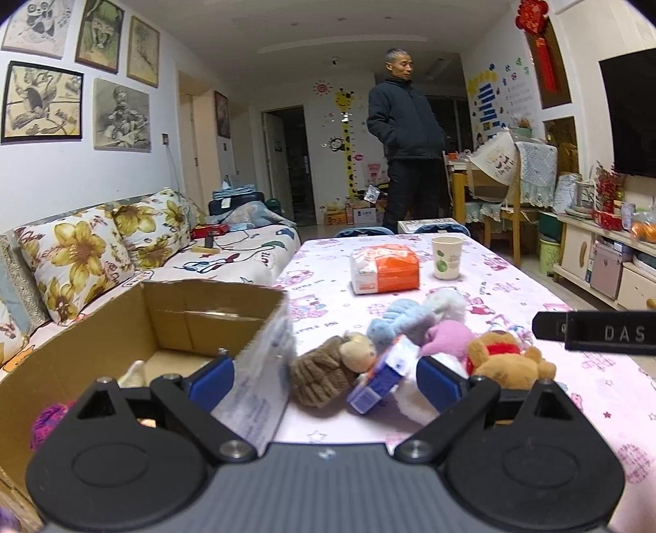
To be placed on the man, does the orange tissue pack have to go down or up in the frame?
=> up
depth check: moving the man to the small blue box at x=379, y=379, does it go closer to the camera or farther from it?
=> closer
In terms of the image's left and right, which way does the small blue box at x=379, y=379 go to reach the open cardboard box at x=123, y=328?
=> left
So to get the open cardboard box at x=123, y=328 to the man, are we moving it closer to the camera or farther from the camera?
=> farther
Taking the orange tissue pack as reference, does the open cardboard box at x=123, y=328 lie to the right or left of it in the picture?
=> left
depth check: moving the man to the brown furry toy, does it go closer to the camera or farther from it?
=> closer
